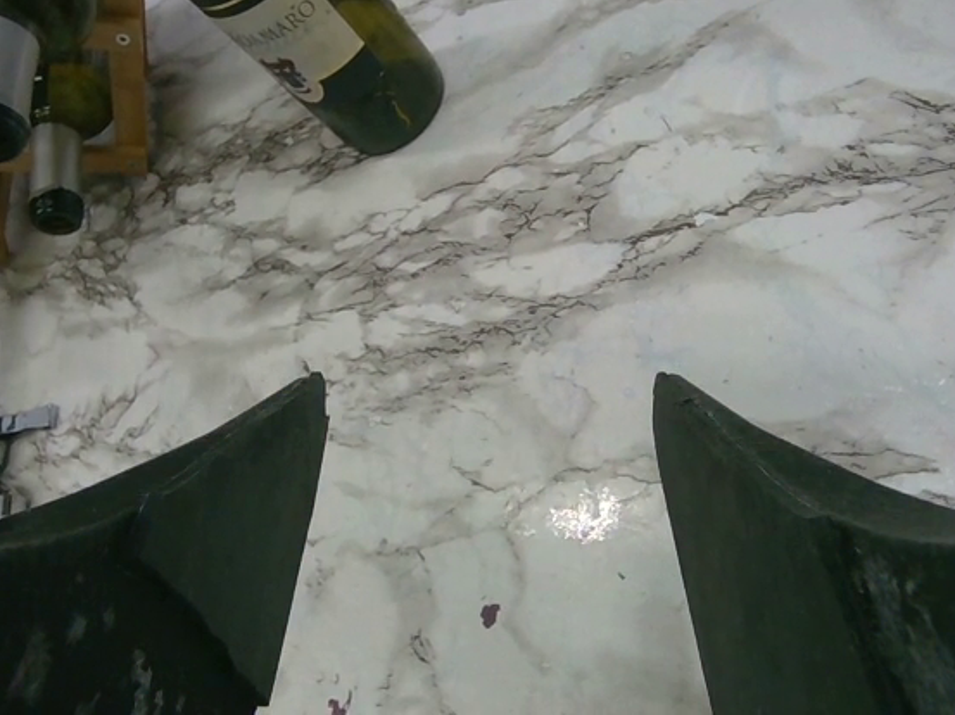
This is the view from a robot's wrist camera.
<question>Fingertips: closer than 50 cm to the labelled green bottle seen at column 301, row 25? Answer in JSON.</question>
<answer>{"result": true}</answer>
